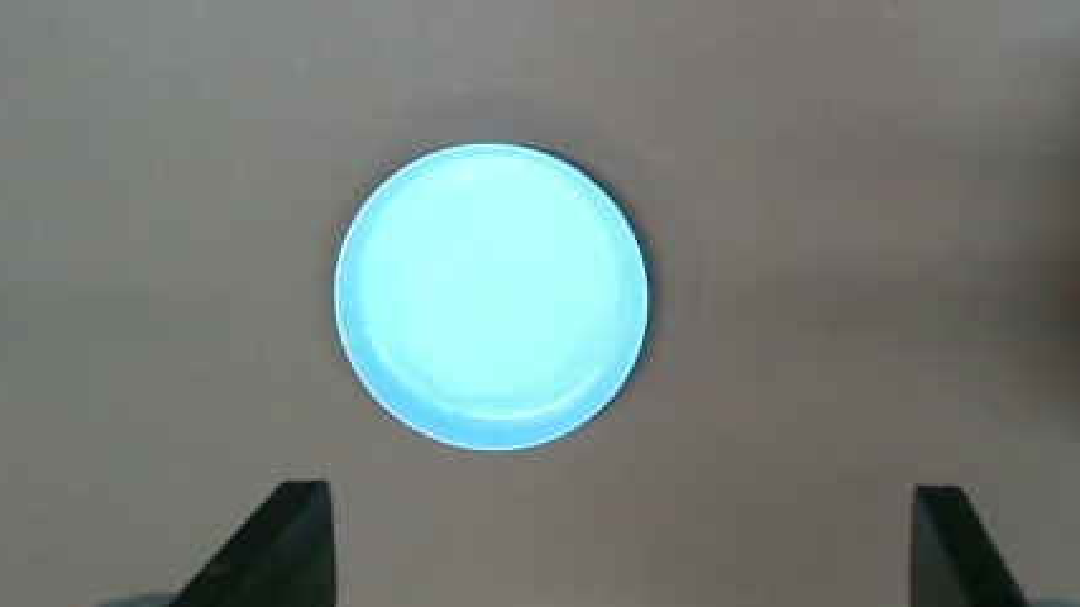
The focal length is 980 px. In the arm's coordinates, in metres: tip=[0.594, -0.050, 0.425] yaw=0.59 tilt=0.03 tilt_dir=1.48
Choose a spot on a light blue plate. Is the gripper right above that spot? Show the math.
Light blue plate: at (491, 271)
Going straight down, the gripper lands at: (656, 225)
Error right in the image ≈ -0.099 m
Error up in the image ≈ -0.026 m
Image right, in the arm's axes = (cos(yaw), sin(yaw)) = (cos(0.59), sin(0.59)) = (0.831, 0.556)
Image up, in the arm's axes = (-sin(yaw), cos(yaw)) = (-0.556, 0.831)
Move = error right × image right + error up × image up = -0.099 × (0.831, 0.556) + (-0.026) × (-0.556, 0.831) = (-0.068, -0.077) m
New position = tip + move = (0.594, -0.050) + (-0.068, -0.077) = (0.526, -0.127) m
Distance to move = √((-0.068)² + (-0.077)²) = 0.103 m
Lined up (within 0.02 m)? 0.103 ≥ 0.02, so no
